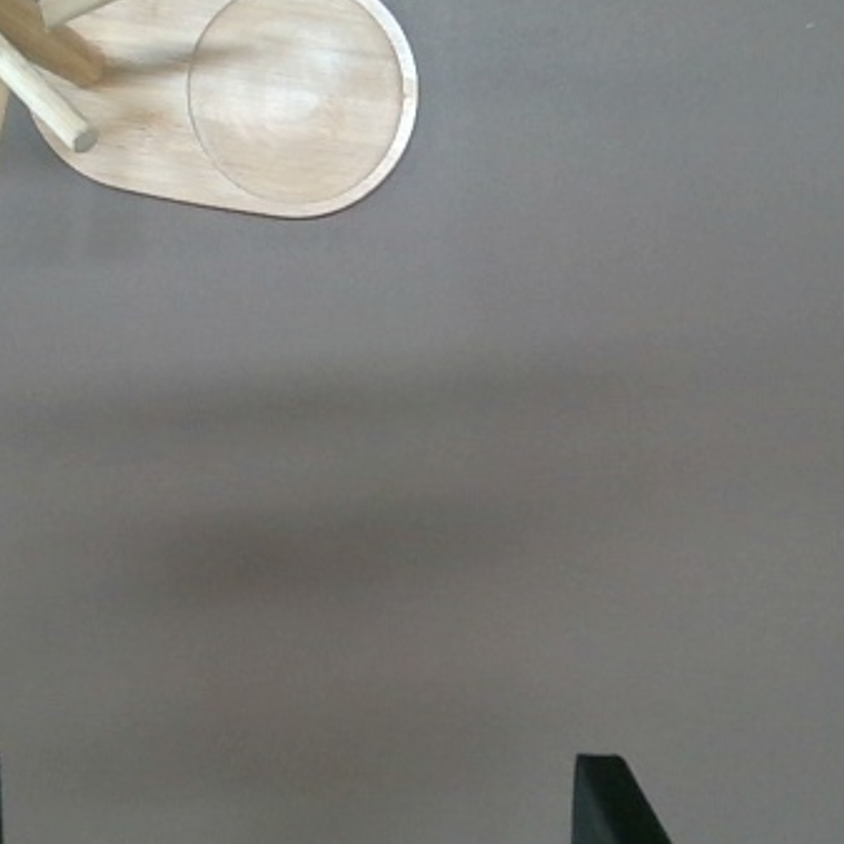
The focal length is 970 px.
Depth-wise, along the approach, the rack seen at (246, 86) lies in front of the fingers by 39.1 centimetres.
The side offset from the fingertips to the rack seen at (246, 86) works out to 4.9 centimetres left.
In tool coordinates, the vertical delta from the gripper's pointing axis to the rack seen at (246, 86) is 20.3 centimetres up.
